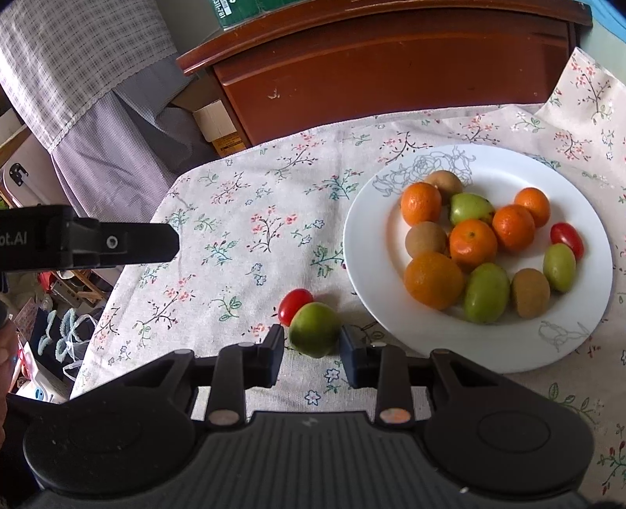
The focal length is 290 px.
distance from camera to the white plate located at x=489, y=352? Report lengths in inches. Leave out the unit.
5.0
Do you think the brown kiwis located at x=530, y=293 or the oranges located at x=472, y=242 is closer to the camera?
brown kiwis
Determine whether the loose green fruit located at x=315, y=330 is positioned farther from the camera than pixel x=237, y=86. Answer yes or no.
No.
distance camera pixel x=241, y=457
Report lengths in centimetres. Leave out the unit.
4.4
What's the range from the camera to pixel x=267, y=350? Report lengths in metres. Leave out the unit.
0.103
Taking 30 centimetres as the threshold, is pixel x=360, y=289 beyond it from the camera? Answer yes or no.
No.
